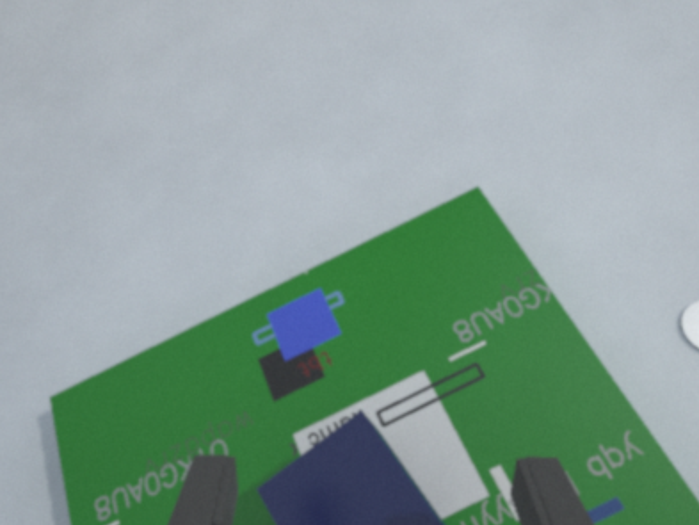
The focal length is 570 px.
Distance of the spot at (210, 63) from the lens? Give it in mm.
Maybe 368 mm.
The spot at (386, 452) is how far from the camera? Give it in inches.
Around 7.3 in.
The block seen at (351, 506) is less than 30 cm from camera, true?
yes
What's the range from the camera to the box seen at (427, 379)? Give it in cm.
Close to 23.6 cm.
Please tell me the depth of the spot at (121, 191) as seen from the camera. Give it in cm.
The spot at (121, 191) sits about 33.7 cm away.
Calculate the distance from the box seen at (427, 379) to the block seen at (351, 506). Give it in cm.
About 7.0 cm.
